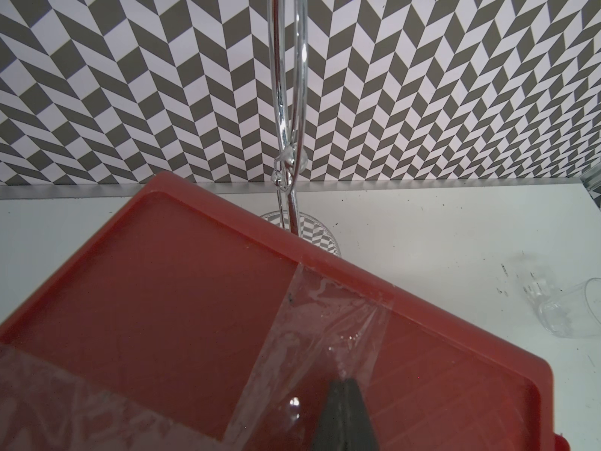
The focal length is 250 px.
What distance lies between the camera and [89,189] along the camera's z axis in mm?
396

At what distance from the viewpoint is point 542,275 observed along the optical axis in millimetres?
408

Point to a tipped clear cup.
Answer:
(588, 308)

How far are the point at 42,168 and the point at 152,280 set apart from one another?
415mm

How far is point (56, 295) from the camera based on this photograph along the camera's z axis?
0.103 metres

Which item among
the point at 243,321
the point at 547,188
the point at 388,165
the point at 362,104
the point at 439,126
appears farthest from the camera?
the point at 547,188

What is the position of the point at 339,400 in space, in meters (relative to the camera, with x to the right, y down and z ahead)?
(0.012, 0.049, 0.074)

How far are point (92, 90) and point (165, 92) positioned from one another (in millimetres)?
74

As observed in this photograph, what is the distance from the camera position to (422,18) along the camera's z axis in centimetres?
26.9

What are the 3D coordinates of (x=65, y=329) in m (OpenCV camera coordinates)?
(-0.085, 0.036, 0.097)

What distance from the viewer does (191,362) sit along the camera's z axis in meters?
0.094

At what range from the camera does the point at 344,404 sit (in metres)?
0.072

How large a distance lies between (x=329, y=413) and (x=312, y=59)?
1.049 ft

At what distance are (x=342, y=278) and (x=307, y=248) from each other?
20mm

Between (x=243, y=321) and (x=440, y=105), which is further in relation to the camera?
(x=440, y=105)

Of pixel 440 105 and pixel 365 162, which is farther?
pixel 365 162

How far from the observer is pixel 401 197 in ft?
1.480

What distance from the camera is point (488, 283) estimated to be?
387mm
